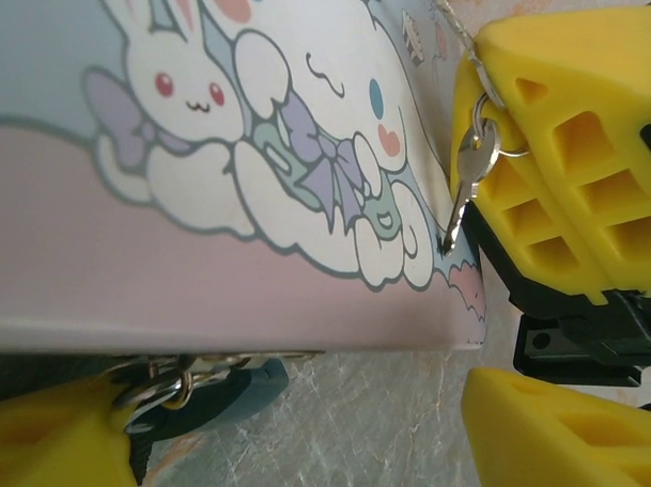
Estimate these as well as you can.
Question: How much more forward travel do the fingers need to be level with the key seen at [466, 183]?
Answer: 2.2 centimeters from the fingertips.

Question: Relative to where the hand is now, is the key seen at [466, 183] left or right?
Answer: I'm going with right.

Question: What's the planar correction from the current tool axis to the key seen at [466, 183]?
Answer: Move the gripper 3.5 centimeters right and 4.1 centimeters up.

